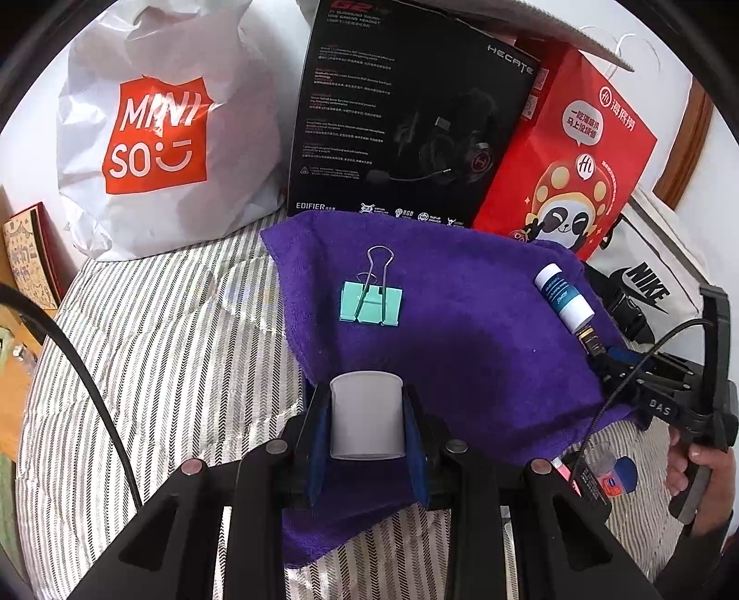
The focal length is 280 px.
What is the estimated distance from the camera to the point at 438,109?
194mm

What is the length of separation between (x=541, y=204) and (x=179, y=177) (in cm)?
34.9

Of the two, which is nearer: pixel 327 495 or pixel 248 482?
pixel 248 482

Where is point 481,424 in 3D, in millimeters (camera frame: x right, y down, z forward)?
(77, 69, 167)

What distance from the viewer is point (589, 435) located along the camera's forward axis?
172mm

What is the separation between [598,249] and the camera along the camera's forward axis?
1.065 ft

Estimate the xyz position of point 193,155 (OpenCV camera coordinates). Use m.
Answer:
(-0.111, -0.107, 0.136)

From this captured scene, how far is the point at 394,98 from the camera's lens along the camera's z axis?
185 millimetres

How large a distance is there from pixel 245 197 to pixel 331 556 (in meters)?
0.270

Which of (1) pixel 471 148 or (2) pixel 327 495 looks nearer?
(2) pixel 327 495

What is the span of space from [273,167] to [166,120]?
127mm

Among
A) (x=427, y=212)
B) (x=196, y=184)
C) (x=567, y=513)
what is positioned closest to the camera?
(x=567, y=513)

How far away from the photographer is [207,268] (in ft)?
0.691

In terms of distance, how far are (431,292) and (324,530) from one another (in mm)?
193

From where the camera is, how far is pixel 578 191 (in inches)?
9.53

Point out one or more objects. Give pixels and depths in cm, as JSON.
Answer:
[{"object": "purple towel", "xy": [462, 333], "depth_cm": 21.3}, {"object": "green binder clip", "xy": [370, 303], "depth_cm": 19.5}, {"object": "white cup", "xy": [367, 415], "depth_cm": 10.3}]

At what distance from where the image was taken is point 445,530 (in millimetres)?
126

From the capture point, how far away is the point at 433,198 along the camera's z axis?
27.1cm
